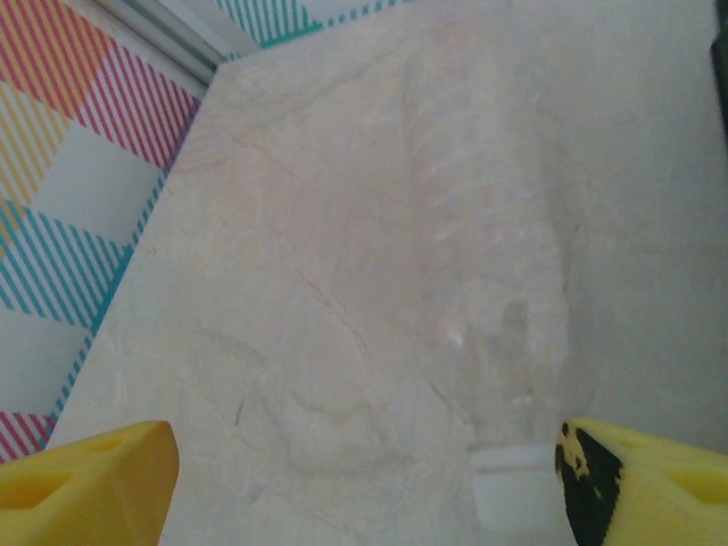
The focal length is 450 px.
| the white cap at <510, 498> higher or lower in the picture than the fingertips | Lower. |
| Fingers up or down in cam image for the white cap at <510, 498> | Down. |
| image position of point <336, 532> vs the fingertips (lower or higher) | Lower. |
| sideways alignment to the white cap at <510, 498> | Right: 3 centimetres. |
